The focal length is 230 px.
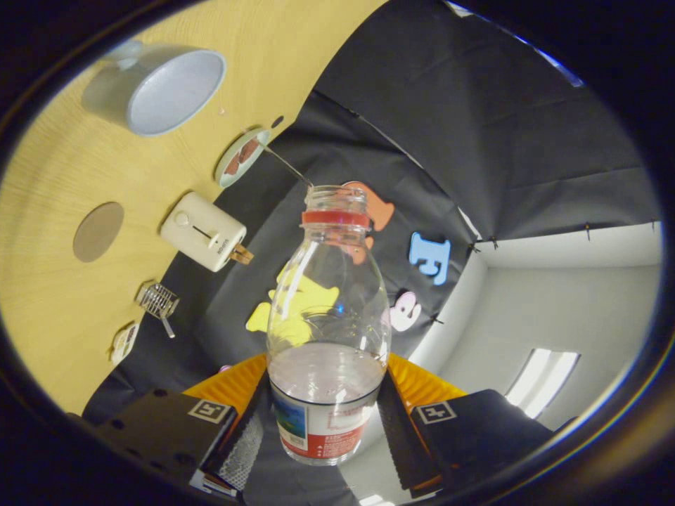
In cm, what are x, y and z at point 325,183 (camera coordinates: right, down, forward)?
(-4.7, -32.4, 89.1)

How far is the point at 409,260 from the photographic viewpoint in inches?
46.59

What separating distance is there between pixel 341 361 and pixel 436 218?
4.204 ft

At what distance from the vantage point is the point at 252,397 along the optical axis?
77 millimetres

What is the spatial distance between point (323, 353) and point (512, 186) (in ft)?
4.237

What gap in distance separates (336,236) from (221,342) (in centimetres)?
89.7

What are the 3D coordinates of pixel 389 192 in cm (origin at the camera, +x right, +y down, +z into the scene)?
(25.1, -33.0, 105.0)

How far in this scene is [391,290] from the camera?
115.4 centimetres

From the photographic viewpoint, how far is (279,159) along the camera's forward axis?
777 mm

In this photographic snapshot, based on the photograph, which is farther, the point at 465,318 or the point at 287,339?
the point at 465,318

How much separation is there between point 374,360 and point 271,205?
2.622 feet

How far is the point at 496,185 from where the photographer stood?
0.941 meters

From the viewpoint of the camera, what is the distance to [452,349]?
175.5cm

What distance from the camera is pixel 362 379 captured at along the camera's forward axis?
0.088 m

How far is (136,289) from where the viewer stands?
16.25 inches

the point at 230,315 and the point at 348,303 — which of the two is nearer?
the point at 348,303

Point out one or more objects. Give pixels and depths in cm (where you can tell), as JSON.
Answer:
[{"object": "clear plastic bottle", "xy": [328, 309]}, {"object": "white cup", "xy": [161, 88]}, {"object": "little metal rack", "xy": [158, 301], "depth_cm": 44.0}, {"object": "small plate", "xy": [242, 156], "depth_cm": 51.0}, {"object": "round brown coaster", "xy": [98, 231]}, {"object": "small packet", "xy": [124, 341]}]
